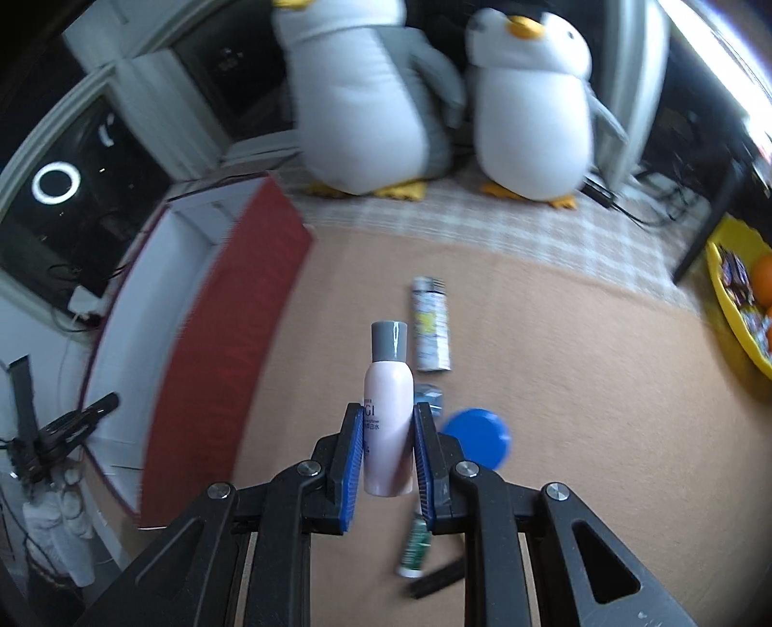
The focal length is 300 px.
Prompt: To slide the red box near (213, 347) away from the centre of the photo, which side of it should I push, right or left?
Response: right

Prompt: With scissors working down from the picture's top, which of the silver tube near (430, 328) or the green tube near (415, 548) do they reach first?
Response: the silver tube

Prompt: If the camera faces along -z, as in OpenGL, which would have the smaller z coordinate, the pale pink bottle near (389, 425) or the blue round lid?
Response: the blue round lid

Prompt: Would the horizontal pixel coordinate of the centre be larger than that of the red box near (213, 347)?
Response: yes

